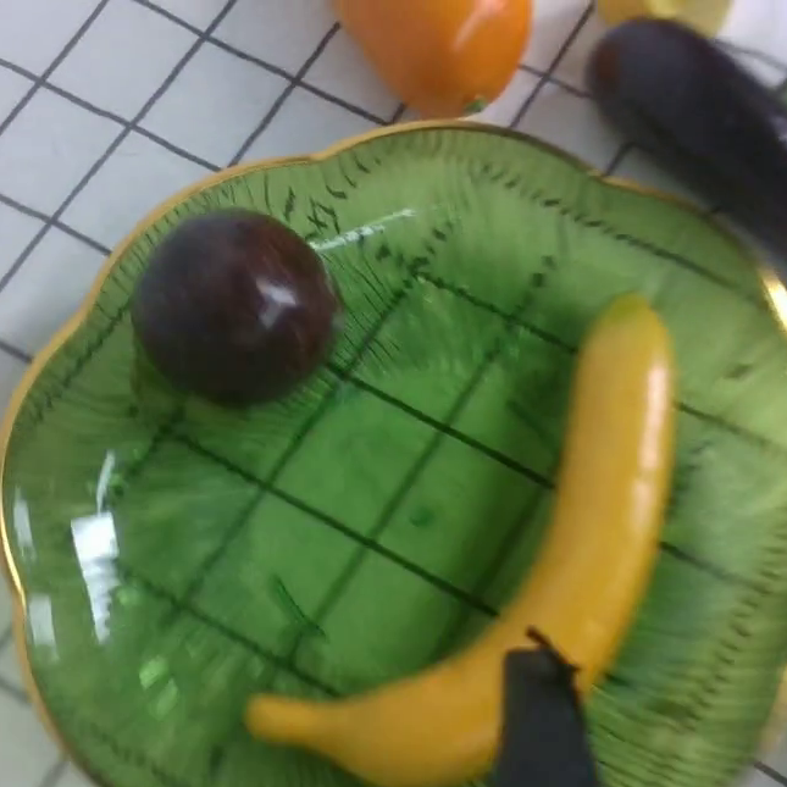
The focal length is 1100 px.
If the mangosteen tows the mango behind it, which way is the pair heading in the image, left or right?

left

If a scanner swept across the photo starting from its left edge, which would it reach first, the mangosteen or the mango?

the mangosteen

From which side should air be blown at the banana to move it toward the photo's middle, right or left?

right

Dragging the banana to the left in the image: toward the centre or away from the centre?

toward the centre

